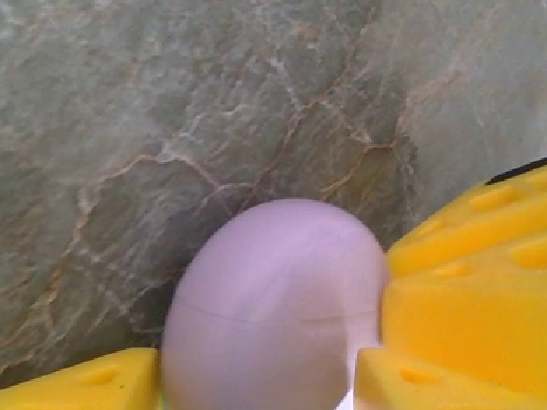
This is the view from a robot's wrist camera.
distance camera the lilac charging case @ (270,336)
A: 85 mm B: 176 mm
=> A
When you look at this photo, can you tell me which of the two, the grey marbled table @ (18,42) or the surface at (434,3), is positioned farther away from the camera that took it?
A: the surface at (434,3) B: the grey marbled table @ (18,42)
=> A
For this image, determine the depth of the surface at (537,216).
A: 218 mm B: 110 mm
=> B
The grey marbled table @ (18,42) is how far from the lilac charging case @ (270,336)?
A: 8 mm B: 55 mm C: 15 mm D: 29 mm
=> B
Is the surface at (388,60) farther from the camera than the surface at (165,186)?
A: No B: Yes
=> B
